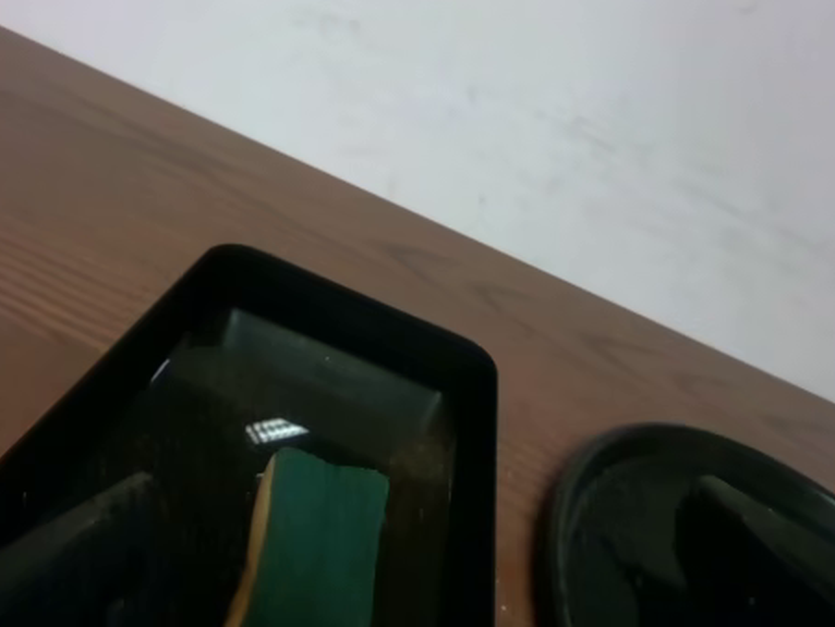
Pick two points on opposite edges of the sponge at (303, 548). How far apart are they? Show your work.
True span ≈ 5.0 cm
Edge pixels: (249, 535), (373, 565)
Apparent span = √((373 - 249)² + (565 - 535)²) = 128 px
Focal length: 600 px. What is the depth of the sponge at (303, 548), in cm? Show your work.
Depth = focal length × true span / apparent span = 600 × 5.0 / 128 = 23.4 cm
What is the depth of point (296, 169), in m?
0.60
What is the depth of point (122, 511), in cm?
8.2
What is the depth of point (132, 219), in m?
0.42
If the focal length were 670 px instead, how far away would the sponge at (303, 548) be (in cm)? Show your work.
Depth = focal length × true span / apparent span = 670 × 5.0 / 128 = 26.2 cm
